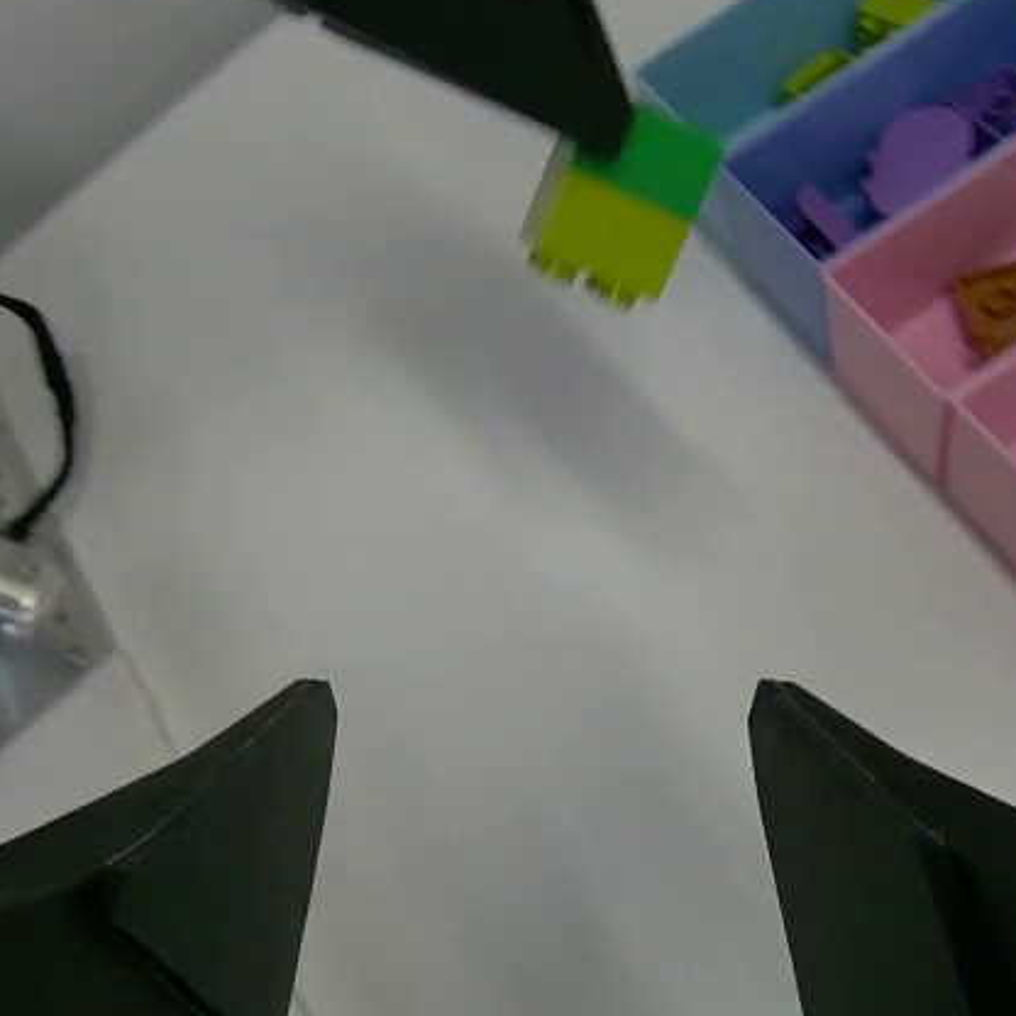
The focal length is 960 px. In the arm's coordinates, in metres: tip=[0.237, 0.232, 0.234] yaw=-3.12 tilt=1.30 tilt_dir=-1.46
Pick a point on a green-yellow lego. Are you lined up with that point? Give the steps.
Green-yellow lego: at (887, 8)
Spot straight below the gripper: (748, 881)
Gap right in the picture ≈ 0.106 m
Gap up in the picture ≈ 0.385 m
Picture right, in the arm's axes = (cos(yaw), sin(yaw)) = (cos(-3.12), sin(-3.12)) = (-1.000, -0.022)
Picture up, in the arm's axes = (-sin(yaw), cos(yaw)) = (0.022, -1.000)
Move = gap right × picture right + gap up × picture up = 0.106 × (-1.000, -0.022) + 0.385 × (0.022, -1.000) = (-0.098, -0.387) m
Goal = tip + move = (0.237, 0.232) + (-0.098, -0.387) = (0.139, -0.155) m
Length of the move = √((-0.098)² + (-0.387)²) = 0.399 m
Lined up (within 0.02 m)? 0.399 ≥ 0.02, so no
